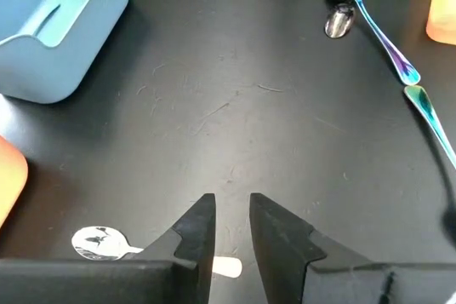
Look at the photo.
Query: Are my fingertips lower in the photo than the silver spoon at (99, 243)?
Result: No
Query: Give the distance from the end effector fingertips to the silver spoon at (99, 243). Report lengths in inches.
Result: Around 8.5 inches
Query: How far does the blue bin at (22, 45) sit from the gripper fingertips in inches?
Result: Around 11.6 inches
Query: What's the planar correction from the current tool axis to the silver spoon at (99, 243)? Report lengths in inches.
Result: Left by 4.6 inches and down by 4.8 inches
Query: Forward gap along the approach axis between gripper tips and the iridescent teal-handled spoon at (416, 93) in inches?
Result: Around 8.9 inches
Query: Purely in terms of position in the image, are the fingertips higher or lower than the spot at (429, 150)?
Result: Lower
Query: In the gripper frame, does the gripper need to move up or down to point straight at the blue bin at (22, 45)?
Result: Up
